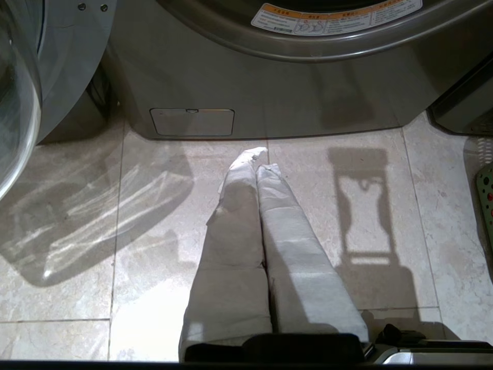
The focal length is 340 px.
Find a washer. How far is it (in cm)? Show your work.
Location: (285, 87)
Endpoints: (107, 69), (471, 69)
Apparent size = 471 − 107 = 364 px
Actual size ≈ 62.6 cm
Distance from the camera = focal length × actual size / apparent size = 340 × 62.6 / 364 = 58.5 cm
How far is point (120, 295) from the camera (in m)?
0.666
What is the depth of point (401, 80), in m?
0.592
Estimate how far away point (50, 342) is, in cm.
63.8
